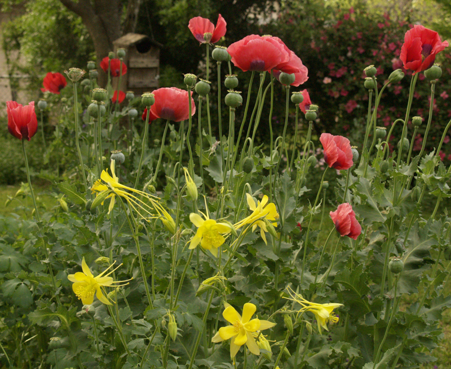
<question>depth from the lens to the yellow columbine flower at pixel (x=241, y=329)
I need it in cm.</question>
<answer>around 81 cm</answer>
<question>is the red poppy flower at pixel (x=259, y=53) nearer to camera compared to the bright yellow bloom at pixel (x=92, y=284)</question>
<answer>no</answer>
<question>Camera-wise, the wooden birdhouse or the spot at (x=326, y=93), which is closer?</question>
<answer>the wooden birdhouse</answer>
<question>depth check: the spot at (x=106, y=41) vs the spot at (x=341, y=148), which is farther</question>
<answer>the spot at (x=106, y=41)</answer>
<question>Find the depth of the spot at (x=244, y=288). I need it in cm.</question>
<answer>around 111 cm</answer>
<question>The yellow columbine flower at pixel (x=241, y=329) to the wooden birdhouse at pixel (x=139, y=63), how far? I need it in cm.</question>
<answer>around 246 cm</answer>
